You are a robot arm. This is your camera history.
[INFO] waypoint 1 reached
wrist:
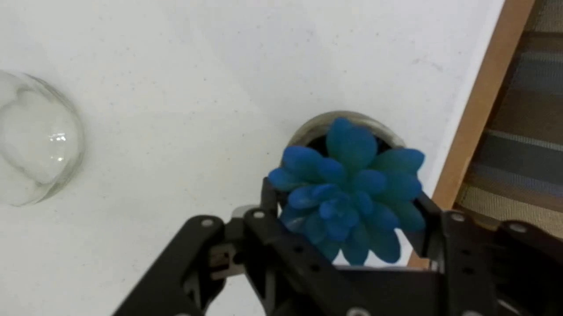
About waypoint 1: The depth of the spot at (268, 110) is 0.20m.
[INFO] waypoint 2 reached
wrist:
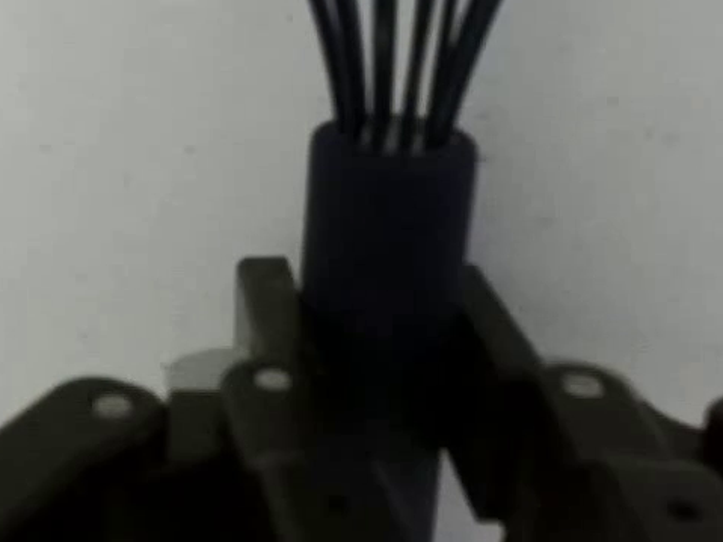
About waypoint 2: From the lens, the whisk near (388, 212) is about 0.14m away.
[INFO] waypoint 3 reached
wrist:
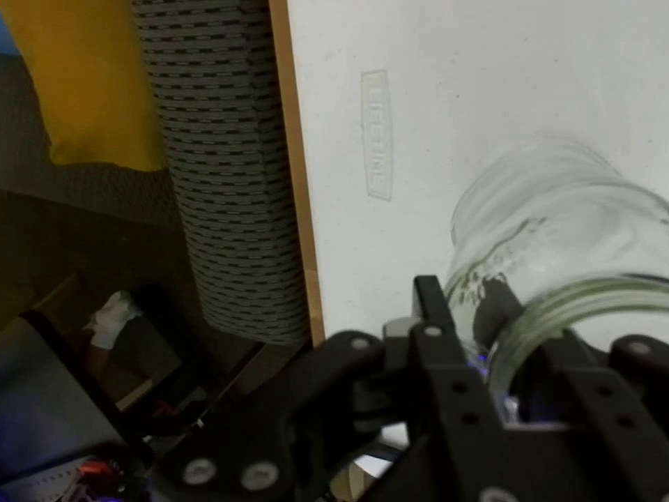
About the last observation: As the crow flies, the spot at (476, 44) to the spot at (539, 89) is 0.04m.
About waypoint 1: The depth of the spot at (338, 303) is 0.07m.
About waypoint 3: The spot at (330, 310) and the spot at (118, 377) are 1.75m apart.
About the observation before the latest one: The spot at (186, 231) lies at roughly 0.19m from the camera.
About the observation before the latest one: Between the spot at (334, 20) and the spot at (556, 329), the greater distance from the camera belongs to the spot at (556, 329).
